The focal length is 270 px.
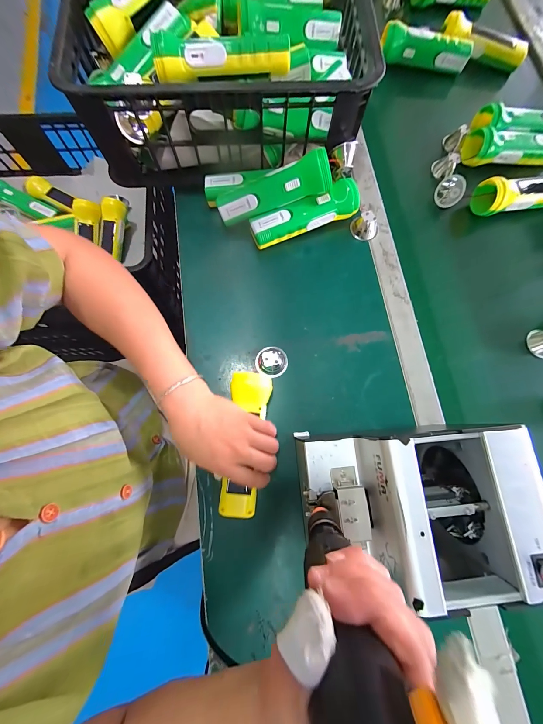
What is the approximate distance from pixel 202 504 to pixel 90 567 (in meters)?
0.136

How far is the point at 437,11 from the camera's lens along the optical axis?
0.592 m

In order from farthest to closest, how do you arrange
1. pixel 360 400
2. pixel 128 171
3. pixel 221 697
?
pixel 128 171
pixel 360 400
pixel 221 697

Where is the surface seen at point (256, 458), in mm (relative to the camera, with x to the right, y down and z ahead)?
(-16, 104, 290)

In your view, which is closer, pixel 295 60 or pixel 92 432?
pixel 92 432

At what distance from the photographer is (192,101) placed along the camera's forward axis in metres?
0.333

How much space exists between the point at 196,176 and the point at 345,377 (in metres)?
0.396

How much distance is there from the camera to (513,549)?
0.667ft

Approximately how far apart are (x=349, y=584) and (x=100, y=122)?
55.3cm

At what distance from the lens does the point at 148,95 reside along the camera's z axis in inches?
12.83

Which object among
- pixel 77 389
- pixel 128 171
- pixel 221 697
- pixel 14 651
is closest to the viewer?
pixel 14 651

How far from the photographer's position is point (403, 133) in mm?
668

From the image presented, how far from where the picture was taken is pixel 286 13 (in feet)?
1.410

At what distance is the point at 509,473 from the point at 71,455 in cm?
35.4

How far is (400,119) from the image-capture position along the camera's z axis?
64.3 cm

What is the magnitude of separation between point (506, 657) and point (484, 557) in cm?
19.8

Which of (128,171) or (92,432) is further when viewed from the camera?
(128,171)

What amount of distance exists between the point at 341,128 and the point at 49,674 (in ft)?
2.022

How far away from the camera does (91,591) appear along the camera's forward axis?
7.85 inches

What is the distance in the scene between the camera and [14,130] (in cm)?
61.0

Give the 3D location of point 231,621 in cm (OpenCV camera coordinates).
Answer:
(-4.9, 32.3, 33.6)

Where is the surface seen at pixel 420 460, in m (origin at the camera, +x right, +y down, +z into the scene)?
(0.168, 0.111, 0.304)

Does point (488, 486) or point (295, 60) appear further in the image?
point (295, 60)
